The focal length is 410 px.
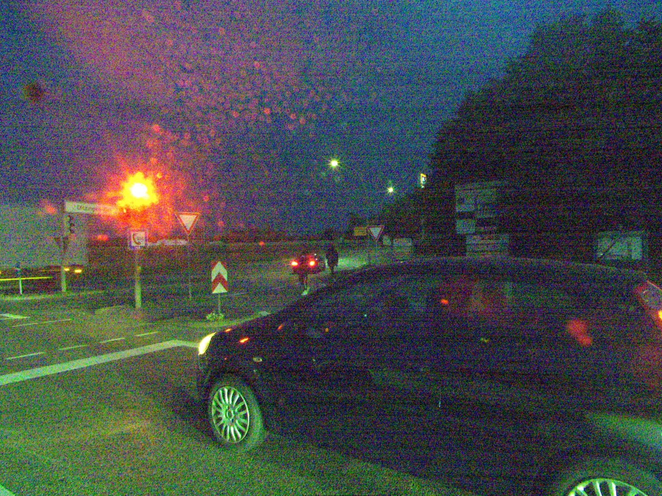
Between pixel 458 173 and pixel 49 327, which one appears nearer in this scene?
pixel 49 327

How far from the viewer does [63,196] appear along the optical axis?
17487 mm

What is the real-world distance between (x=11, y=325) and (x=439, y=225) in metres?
22.0

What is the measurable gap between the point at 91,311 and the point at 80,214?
1255cm

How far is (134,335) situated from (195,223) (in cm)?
636

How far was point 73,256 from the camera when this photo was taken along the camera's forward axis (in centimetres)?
2182

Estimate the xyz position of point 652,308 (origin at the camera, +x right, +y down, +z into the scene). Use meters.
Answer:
(1.54, 0.28, 1.90)

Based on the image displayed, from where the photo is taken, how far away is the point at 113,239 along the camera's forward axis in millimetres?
11739

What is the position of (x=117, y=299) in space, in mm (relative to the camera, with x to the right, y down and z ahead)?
(-7875, 1843, 15206)

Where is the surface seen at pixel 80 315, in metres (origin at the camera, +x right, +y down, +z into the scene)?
(-6.74, 1.75, 11.12)

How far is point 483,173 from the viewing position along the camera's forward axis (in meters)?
24.9

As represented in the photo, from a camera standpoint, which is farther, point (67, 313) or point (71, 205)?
point (71, 205)

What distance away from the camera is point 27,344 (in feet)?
24.0

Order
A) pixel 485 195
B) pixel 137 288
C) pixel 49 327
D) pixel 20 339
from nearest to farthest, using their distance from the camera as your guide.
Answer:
pixel 20 339 → pixel 49 327 → pixel 137 288 → pixel 485 195

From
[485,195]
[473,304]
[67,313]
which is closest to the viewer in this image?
[473,304]

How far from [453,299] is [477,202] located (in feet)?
79.2

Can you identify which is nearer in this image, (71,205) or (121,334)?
(121,334)

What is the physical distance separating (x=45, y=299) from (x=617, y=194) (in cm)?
2302

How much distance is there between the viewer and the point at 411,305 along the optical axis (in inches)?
112

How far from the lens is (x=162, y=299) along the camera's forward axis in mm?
14893

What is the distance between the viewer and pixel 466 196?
82.4ft

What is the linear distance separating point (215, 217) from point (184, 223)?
101 cm

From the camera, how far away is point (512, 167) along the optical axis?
2423 centimetres
